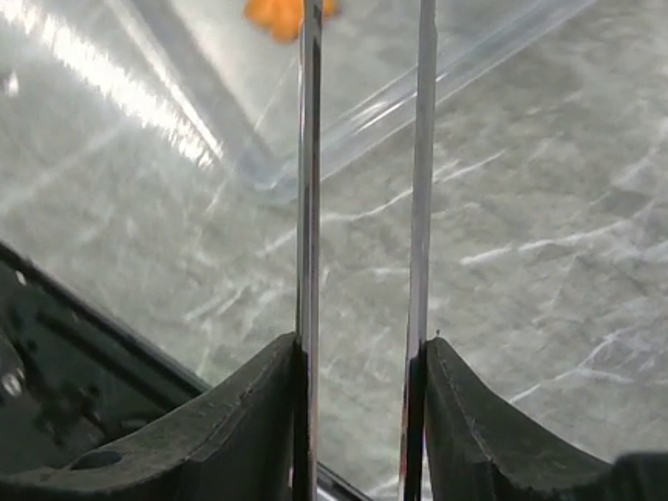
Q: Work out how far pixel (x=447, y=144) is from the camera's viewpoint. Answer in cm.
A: Around 29.2 centimeters.
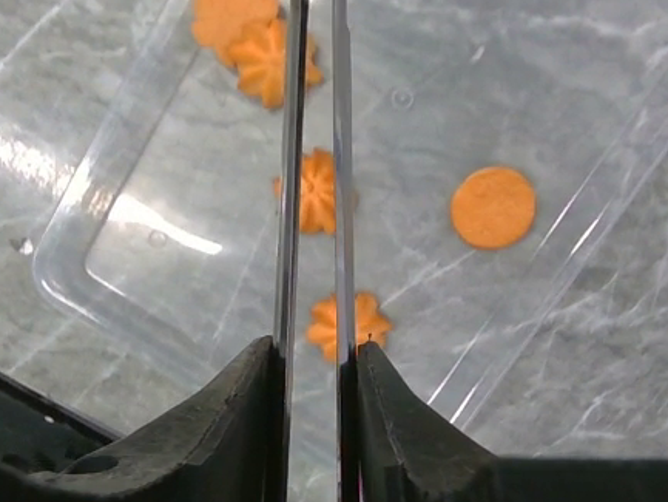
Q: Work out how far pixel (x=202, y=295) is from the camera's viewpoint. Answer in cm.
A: Around 33.4 centimeters.
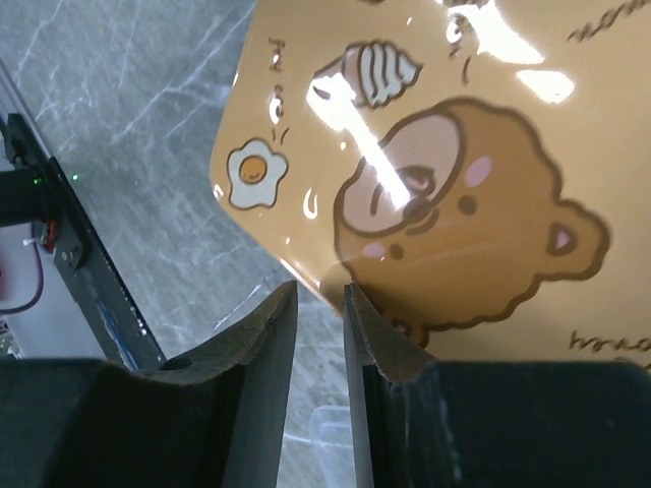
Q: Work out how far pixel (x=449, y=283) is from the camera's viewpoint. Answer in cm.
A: Around 13.0 centimeters.
